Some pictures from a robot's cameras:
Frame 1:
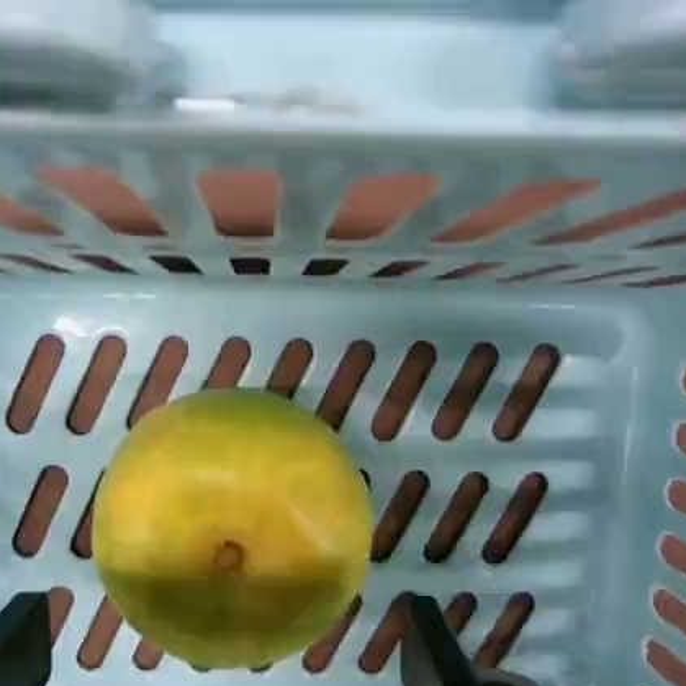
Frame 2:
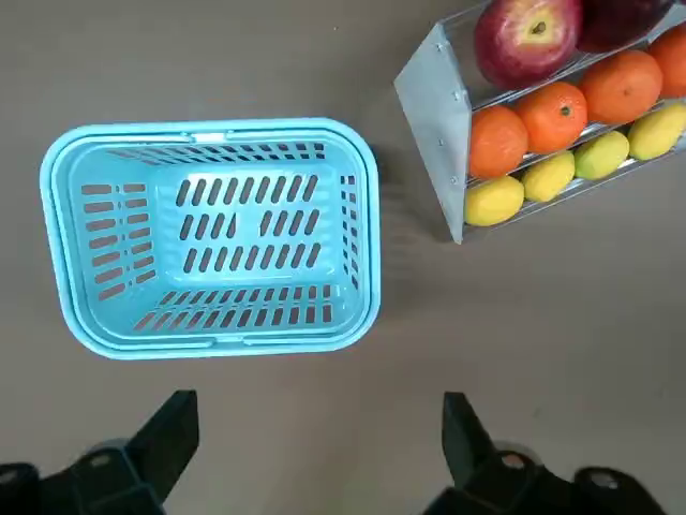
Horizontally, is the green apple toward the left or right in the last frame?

right

